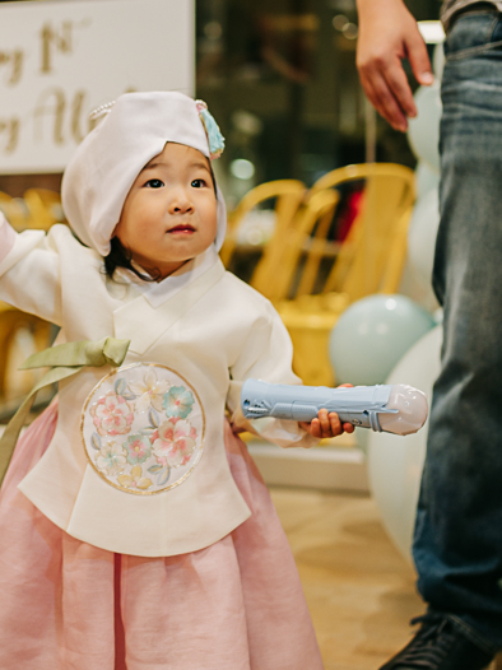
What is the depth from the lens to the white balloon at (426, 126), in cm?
193.1
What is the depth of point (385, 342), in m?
2.031
